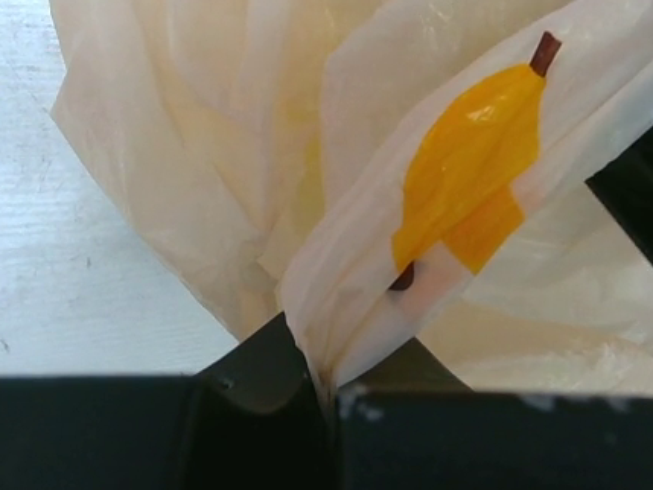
Pick the farther one: the spot at (58, 400) or the spot at (26, 362).
the spot at (26, 362)

Pick the farther one: the spot at (486, 230) or the spot at (442, 448).
the spot at (486, 230)

Pick the farther one: the spot at (461, 233) or the spot at (34, 216).
the spot at (34, 216)

How far away does the spot at (221, 89) sit from the point where this was shot?
24 centimeters

